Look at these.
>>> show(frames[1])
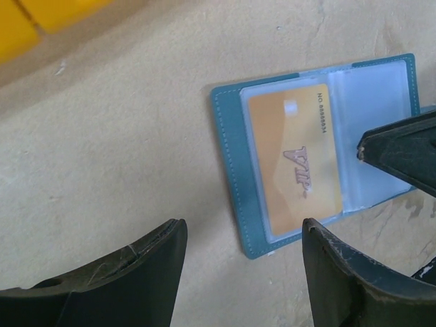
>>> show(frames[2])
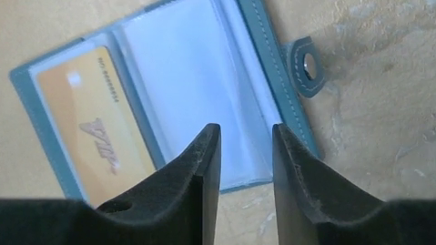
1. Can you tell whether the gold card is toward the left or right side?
Left.
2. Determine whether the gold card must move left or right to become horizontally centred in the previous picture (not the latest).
Left.
